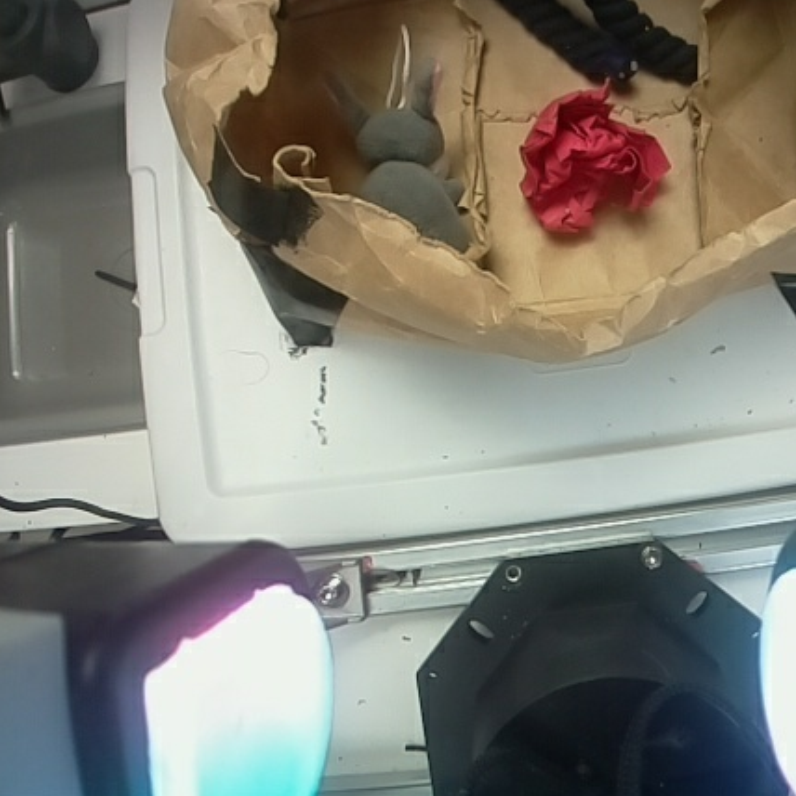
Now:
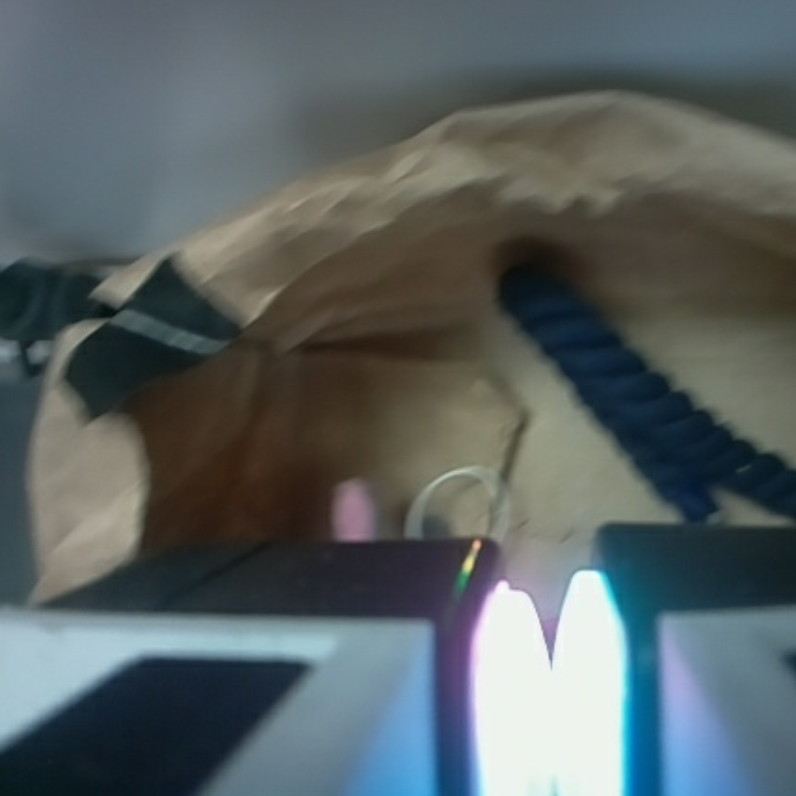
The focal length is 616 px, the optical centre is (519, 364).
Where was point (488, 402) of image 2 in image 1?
[456, 33]
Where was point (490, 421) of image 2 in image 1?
[460, 46]
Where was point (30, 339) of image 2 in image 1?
[32, 33]
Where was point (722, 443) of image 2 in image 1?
[633, 15]
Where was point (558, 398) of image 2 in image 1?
[510, 24]
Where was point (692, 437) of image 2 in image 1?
[614, 10]
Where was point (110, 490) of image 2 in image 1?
out of view
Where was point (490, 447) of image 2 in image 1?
[463, 64]
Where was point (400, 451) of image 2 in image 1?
[391, 78]
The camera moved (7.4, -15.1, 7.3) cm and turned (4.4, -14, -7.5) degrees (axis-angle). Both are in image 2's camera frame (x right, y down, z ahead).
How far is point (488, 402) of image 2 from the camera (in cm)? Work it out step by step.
Match in image 1: (456, 33)
Lens distortion: small
Without the rotation = (456, 33) rotated by (-4.4, 14, 7.5) degrees = (646, 92)
Disparity in y = 92 − 402 = -310 px
Pixels from centre = 92 − 364 = -272 px
Depth = (focal length × move down − pixels from centre × move ahead) ÷ disparity = (616 × (-15.1) − (-272) × 7.3) ÷ (-310) = (-9301.6 − (-1985.6)) ÷ (-310) = -7316 ÷ (-310) = 23.6 cm
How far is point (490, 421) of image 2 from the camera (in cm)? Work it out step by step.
Match in image 1: (460, 46)
Lens distortion: small
Without the rotation = (460, 46) rotated by (-4.4, 14, 7.5) degrees = (649, 105)
Disparity in y = 105 − 421 = -316 px
Pixels from centre = 105 − 364 = -259 px
Depth = (focal length × move down − pixels from centre × move ahead) ÷ disparity = (616 × (-15.1) − (-259) × 7.3) ÷ (-316) = (-9301.6 − (-1890.7)) ÷ (-316) = -7410.9 ÷ (-316) = 23.5 cm
